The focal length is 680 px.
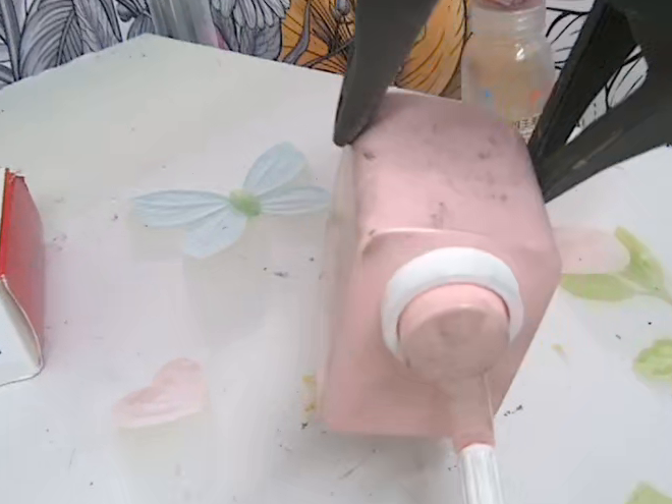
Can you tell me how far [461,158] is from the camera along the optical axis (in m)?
0.187

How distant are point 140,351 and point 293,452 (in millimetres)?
95

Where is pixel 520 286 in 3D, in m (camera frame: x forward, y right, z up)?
(0.169, 0.048, -0.008)

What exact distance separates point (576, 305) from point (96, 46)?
1.705 feet

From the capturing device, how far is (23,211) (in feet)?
1.218

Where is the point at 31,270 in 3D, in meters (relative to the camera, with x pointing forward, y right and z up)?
(0.354, -0.135, -0.008)

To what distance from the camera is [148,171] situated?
1.509ft

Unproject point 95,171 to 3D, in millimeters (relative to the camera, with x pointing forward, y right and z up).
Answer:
(469, -142, 47)

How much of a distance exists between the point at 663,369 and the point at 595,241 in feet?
0.291

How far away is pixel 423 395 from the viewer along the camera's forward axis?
7.70 inches

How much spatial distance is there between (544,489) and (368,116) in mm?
137

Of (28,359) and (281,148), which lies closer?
(28,359)

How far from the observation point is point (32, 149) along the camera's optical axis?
50.4cm

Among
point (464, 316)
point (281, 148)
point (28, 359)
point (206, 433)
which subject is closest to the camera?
point (464, 316)

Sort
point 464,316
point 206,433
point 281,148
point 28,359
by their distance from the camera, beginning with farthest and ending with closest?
1. point 281,148
2. point 28,359
3. point 206,433
4. point 464,316

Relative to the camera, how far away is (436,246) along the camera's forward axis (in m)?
0.164

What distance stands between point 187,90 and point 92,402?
30.7 cm

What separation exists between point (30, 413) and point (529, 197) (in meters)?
0.223

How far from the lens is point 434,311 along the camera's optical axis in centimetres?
16.3

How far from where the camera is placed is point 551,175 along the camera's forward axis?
7.54 inches

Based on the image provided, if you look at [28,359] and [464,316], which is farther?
[28,359]

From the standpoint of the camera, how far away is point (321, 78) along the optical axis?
54.4cm
